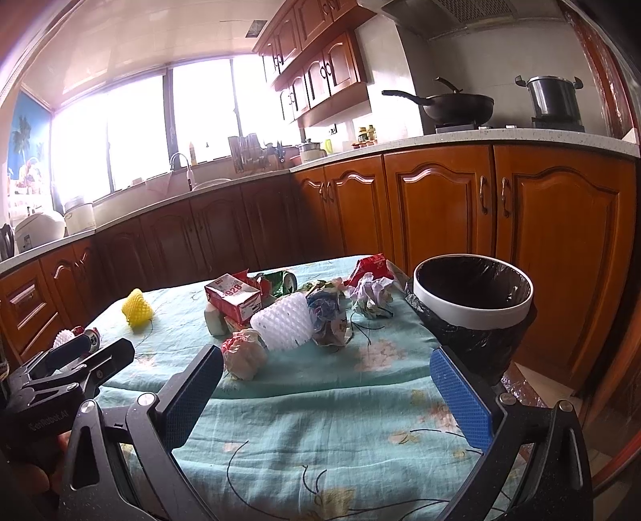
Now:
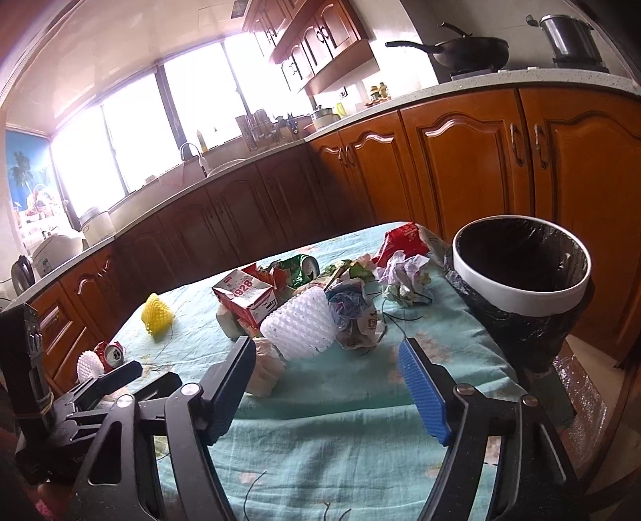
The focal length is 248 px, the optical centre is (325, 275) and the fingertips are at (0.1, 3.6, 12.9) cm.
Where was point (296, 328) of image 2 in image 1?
[277, 325]
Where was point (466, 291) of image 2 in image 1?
[422, 309]
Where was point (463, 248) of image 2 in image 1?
[422, 277]
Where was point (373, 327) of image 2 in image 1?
[343, 330]
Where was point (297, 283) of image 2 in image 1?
[277, 294]
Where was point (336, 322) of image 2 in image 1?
[313, 324]
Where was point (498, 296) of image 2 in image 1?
[448, 312]
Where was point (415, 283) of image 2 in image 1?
[380, 299]
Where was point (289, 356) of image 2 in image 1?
[272, 346]
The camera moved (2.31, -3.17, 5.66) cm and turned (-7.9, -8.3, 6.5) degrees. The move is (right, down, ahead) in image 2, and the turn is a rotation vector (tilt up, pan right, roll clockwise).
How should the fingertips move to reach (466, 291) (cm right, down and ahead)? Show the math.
Same point in image 1: (422, 309)
Lens distortion: large, but it has little effect on this depth
Corrected for the turn = (422, 309) rotated by (7.9, 8.3, -6.5) degrees = (467, 262)
Disparity in y = 262 - 291 = -29 px
Pixels from centre = 262 - 275 = -13 px
Depth = (focal length × move down - pixels from centre × move ahead) / disparity = (248 × (-3.17) - (-13) × 5.66) / (-29) = (-786.16 - (-73.58)) / (-29) = -712.58 / (-29) = 24.6 cm
Right of the camera ≈ 16.0 cm
Down from the camera ≈ 1.8 cm
Offset = (right, down, depth) - fingertips = (16.0, 1.8, 24.6) - (0.1, 3.6, 12.9) = (15.9, -1.8, 11.7) cm
Between the fingers? no
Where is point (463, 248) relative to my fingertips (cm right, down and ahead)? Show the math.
Same point in image 1: (422, 277)
Lens distortion: too large to triangulate
Depth ≈ 30.3 cm
Right of the camera ≈ 19.2 cm
Down from the camera ≈ -3.6 cm
Offset = (right, down, depth) - fingertips = (19.2, -3.6, 30.3) - (0.1, 3.6, 12.9) = (19.1, -7.2, 17.4) cm
Between the fingers? no
